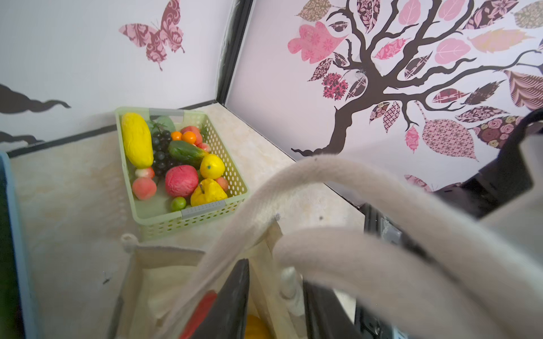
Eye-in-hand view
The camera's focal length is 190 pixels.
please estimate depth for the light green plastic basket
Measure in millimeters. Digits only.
382
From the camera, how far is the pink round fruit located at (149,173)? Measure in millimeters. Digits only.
401
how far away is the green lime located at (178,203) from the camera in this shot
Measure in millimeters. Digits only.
387
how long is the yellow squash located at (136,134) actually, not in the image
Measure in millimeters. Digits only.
117
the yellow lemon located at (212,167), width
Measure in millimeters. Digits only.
51
